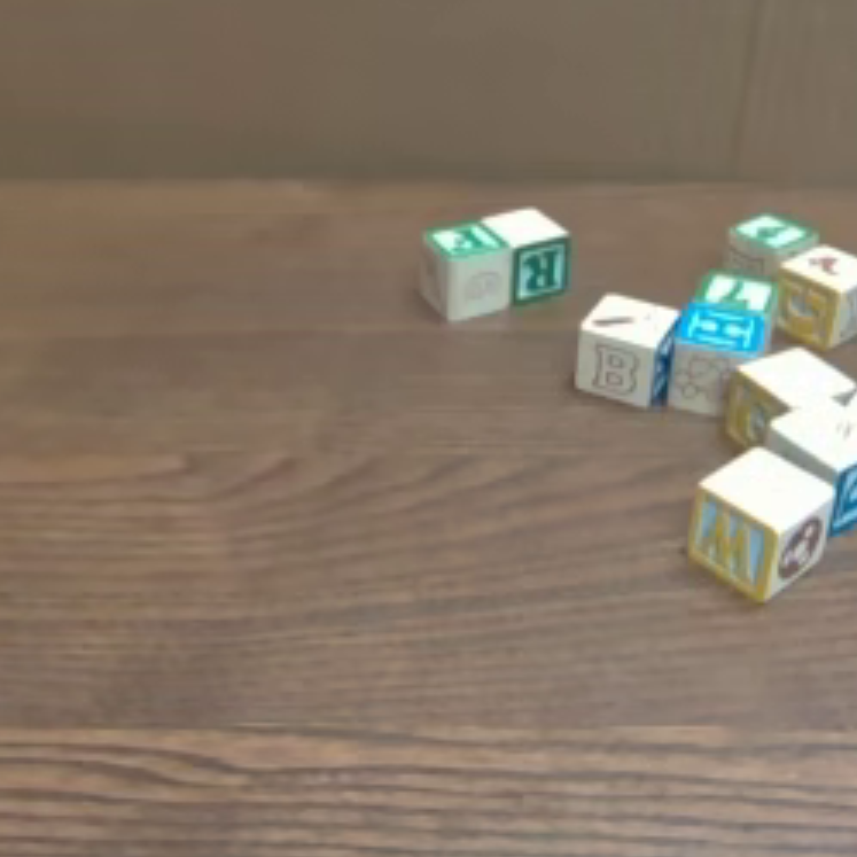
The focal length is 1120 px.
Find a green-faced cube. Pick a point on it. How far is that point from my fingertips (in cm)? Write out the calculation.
Where the fingertips would meet: at (405, 728), depth: about 9.5 cm
Green-faced cube: at (538, 242), depth: about 48.6 cm
Forward = object depth - fingertip depth = 48.6 - 9.5 = 39.1 cm
Right of the fingertips: about 5.4 cm
Down from the fingertips: about -7.3 cm
Distance = sqrt(forward^2 + right^2 + down^2) = sqrt(39.1^2 + 5.4^2 + (-7.3)^2) = 40.1 cm
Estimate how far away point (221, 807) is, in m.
0.28
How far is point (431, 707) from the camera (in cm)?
30.5
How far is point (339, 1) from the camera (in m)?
0.59
